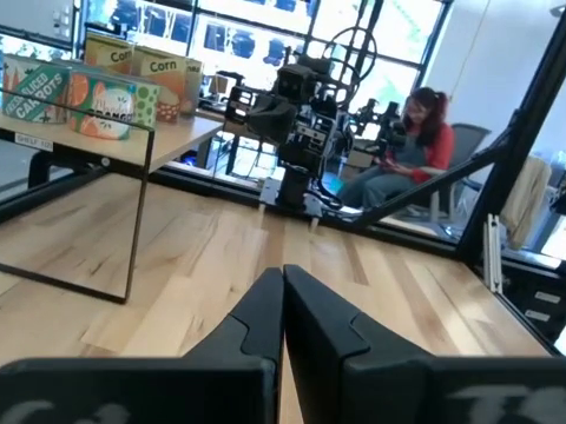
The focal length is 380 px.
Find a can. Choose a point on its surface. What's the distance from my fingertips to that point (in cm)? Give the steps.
Where the fingertips would meet: at (280, 283), depth ≈ 11.0 cm
Can: at (101, 93), depth ≈ 38.2 cm
Forward = object depth - fingertip depth = 38.2 - 11.0 = 27.2 cm
Right of the fingertips ≈ -15.4 cm
Down from the fingertips ≈ -14.2 cm
Distance = √(forward² + right² + down²) = √(27.2² + (-15.4)² + (-14.2)²) = 34.3 cm
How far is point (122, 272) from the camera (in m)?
0.447
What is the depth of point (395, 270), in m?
0.652
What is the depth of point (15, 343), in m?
0.311
